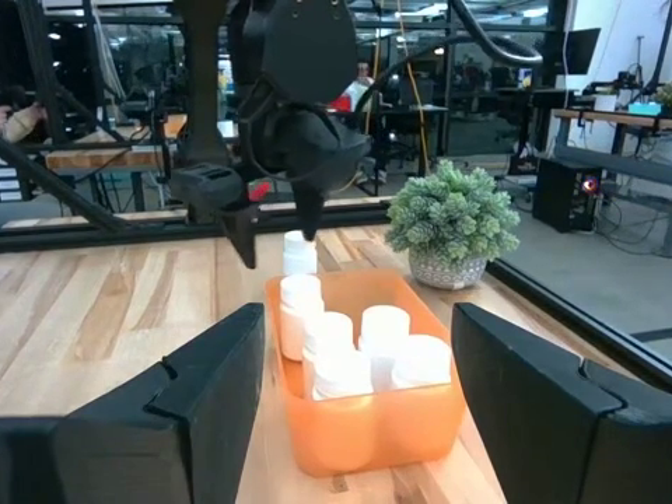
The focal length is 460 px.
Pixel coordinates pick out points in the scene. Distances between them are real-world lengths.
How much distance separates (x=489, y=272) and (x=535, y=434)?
55.0 cm

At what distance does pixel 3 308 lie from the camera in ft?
1.67

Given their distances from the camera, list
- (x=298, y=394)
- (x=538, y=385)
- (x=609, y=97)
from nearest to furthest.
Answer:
(x=538, y=385) < (x=298, y=394) < (x=609, y=97)

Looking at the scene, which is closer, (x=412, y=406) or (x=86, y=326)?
(x=412, y=406)

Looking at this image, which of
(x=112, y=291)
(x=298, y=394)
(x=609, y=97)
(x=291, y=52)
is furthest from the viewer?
(x=609, y=97)

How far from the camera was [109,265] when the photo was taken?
0.64m

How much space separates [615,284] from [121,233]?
2.82 m

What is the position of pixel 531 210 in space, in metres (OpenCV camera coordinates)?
(1.657, -0.350, 3.890)

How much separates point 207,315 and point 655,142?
3.86m

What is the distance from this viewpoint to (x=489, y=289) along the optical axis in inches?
22.11

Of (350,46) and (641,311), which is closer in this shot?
(350,46)

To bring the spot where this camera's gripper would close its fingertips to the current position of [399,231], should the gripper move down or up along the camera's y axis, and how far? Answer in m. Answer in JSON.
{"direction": "up", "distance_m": 0.043}

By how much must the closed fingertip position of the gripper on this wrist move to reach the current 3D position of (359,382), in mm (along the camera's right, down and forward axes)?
(8, 68, 192)

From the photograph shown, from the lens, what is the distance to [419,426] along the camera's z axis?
0.984ft

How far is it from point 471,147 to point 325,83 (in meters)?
4.53

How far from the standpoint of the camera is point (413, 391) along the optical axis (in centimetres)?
28.7

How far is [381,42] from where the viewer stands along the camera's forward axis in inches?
155.28

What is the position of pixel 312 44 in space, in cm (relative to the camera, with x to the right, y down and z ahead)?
(-1.4, -12.8, 28.0)

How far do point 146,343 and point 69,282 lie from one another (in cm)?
21.3

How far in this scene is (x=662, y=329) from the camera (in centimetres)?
223.4

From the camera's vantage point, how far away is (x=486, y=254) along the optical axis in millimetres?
508

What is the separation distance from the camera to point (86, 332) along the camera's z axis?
0.47m

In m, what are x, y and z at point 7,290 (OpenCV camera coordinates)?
(-0.413, 0.049, 0.555)

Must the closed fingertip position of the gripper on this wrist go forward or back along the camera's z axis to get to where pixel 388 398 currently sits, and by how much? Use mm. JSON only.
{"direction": "forward", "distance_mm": 175}

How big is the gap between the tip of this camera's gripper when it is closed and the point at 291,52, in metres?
0.22

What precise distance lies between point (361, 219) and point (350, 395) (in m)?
0.55

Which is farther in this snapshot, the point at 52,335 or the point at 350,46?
the point at 52,335
